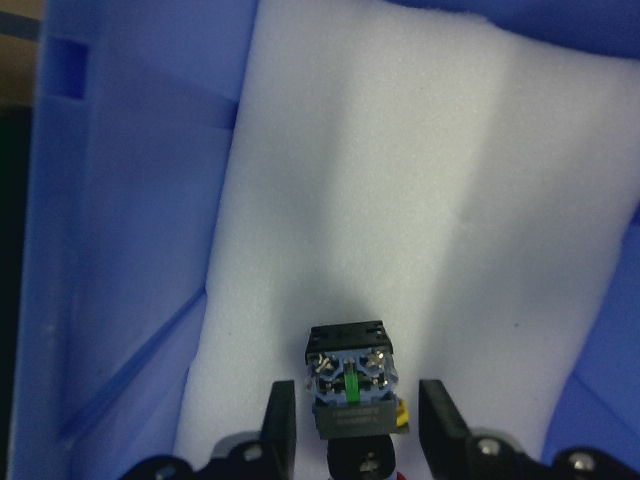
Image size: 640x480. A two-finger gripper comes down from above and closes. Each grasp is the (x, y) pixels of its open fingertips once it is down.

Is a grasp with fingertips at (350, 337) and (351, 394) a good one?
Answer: No

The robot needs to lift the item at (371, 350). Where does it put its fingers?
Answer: [[284, 377], [420, 361]]

